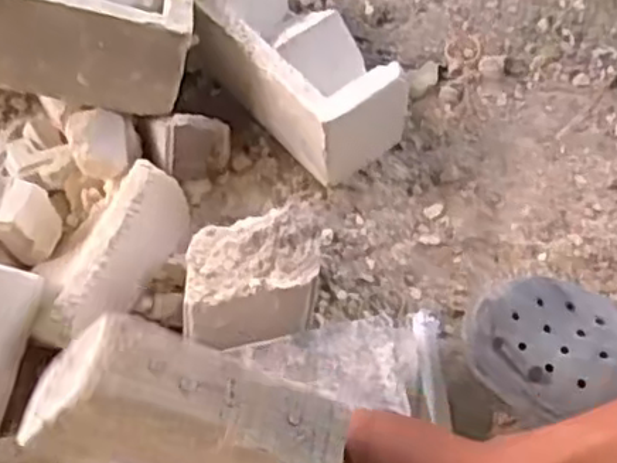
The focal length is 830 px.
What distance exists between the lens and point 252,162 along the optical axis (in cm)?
82.8

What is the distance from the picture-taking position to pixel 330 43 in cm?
77.8

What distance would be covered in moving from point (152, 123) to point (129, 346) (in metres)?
0.436

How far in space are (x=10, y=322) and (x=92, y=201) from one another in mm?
166

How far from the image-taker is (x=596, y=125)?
79.6cm

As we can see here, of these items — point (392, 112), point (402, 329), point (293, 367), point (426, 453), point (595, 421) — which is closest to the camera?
point (595, 421)

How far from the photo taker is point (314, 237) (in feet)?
2.176

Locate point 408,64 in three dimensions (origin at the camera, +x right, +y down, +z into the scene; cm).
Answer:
(10.2, -16.9, 84.7)

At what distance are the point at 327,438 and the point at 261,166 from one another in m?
0.445

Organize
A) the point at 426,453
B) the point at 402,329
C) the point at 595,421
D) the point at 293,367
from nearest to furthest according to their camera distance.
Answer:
the point at 595,421 → the point at 426,453 → the point at 293,367 → the point at 402,329

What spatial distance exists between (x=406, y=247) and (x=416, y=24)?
264 mm

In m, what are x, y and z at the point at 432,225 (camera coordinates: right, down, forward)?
(0.116, -0.005, 0.767)

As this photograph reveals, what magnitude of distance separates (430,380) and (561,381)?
0.350 ft

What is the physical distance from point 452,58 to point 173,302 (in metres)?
0.373

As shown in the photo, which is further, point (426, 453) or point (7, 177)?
point (7, 177)

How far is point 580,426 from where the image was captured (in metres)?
0.398

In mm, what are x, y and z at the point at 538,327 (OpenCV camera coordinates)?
(177, 74, 622)

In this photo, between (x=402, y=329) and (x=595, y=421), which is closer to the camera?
(x=595, y=421)

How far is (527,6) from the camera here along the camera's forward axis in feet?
2.821

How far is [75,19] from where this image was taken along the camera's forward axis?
0.712 metres

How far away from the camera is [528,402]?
61.4cm

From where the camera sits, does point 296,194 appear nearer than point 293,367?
No

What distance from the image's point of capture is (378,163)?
0.820m
